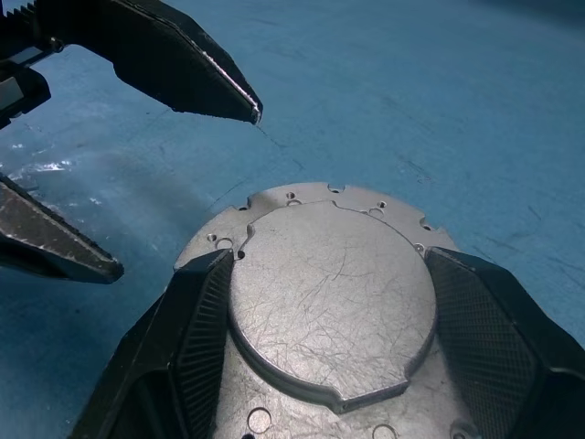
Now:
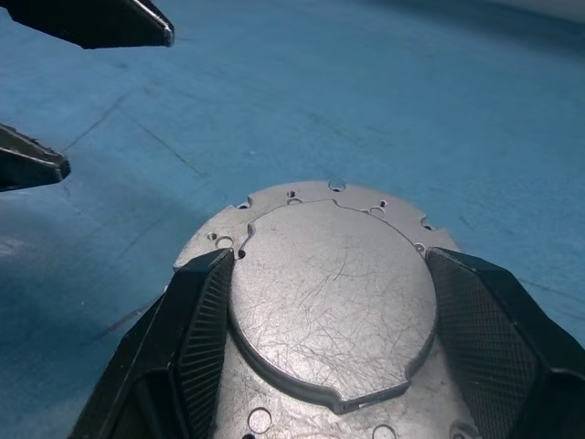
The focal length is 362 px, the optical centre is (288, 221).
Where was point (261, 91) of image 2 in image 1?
[338, 74]
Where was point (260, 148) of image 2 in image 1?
[335, 128]
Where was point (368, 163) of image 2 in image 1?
[439, 148]
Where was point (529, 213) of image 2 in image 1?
out of view
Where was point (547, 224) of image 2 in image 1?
out of view
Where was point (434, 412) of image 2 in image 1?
moved
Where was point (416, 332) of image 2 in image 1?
moved
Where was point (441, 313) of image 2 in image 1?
on the gripper
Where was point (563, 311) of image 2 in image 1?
out of view
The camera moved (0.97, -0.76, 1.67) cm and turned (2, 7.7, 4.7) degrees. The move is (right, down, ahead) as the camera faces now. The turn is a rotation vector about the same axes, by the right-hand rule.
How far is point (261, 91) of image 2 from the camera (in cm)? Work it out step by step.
In image 1: (338, 74)
Lens distortion: small
Corrected for the turn = (338, 74) rotated by (-2, -7.7, -4.7) degrees = (277, 88)
Shift in x = 277 - 261 = 16 px
Pixels from centre = 277 - 288 = -11 px
Depth = (focal length × move right - pixels from centre × move ahead) / shift = (362 × 0.97 - (-11) × 1.67) / 16 = (351.14 - (-18.37)) / 16 = 369.51 / 16 = 23.1 cm
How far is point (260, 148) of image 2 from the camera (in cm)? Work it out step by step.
In image 1: (335, 128)
Lens distortion: small
Corrected for the turn = (335, 128) rotated by (-2, -7.7, -4.7) degrees = (279, 140)
Shift in x = 279 - 260 = 19 px
Pixels from centre = 279 - 288 = -9 px
Depth = (focal length × move right - pixels from centre × move ahead) / shift = (362 × 0.97 - (-9) × 1.67) / 19 = (351.14 - (-15.03)) / 19 = 366.17 / 19 = 19.3 cm
